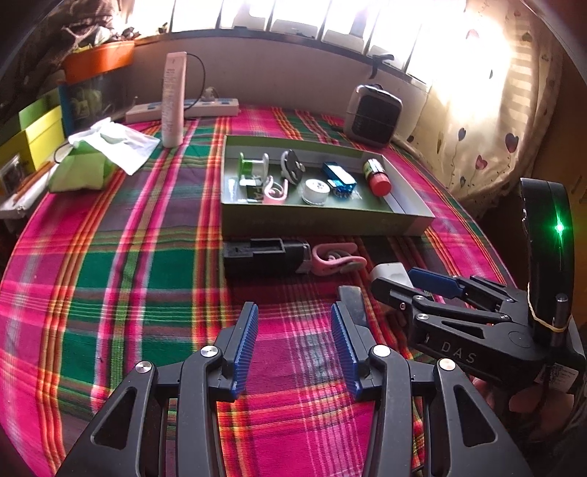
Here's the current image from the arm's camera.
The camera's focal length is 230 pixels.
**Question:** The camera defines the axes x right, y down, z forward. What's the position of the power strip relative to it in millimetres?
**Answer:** (-165, -293, 384)

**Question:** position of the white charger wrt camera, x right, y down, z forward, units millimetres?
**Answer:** (82, 20, 176)

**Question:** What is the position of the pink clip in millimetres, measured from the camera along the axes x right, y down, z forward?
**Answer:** (36, 8, 179)

